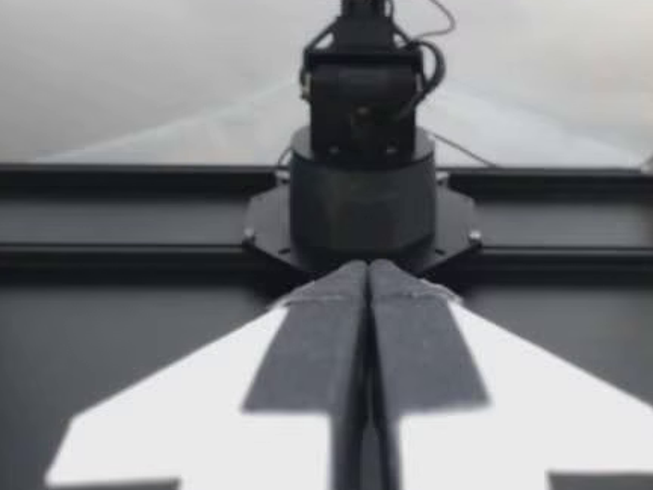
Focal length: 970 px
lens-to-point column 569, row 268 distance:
73.8 centimeters
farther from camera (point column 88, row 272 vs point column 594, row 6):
Point column 594, row 6
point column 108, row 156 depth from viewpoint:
98.8 centimeters
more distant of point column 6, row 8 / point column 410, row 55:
Point column 6, row 8
